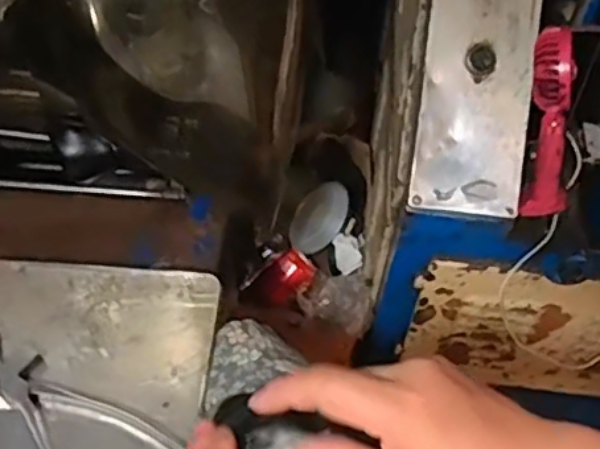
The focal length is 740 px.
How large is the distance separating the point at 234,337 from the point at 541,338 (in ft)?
1.91

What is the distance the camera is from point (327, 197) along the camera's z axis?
3.600ft

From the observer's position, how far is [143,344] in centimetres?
58.2

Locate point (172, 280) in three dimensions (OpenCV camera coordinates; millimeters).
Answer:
(-104, 46, 611)

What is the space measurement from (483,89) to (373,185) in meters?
0.36

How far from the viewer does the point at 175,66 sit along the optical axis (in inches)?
25.52

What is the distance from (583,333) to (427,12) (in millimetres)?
482

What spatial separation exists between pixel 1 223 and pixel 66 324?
19.6 cm

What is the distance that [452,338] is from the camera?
1.02m

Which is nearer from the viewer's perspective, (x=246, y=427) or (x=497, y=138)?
(x=246, y=427)

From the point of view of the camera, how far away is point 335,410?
0.33 m

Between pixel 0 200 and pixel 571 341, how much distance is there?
2.445ft

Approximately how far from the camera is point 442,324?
1.00 metres

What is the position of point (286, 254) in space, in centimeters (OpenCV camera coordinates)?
(-2.0, 4.3, 106.0)

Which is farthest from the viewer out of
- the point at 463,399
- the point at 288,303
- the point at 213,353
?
the point at 288,303

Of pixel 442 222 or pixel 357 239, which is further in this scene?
pixel 357 239

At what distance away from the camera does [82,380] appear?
1.834 feet

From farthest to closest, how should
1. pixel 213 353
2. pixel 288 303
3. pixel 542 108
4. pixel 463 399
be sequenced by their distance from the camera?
pixel 288 303 → pixel 542 108 → pixel 213 353 → pixel 463 399

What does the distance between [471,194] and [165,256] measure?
354 mm

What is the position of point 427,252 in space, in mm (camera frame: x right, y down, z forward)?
(157, 35, 900)

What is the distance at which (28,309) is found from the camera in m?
0.59

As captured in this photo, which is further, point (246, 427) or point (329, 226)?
point (329, 226)

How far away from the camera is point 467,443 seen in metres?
0.32
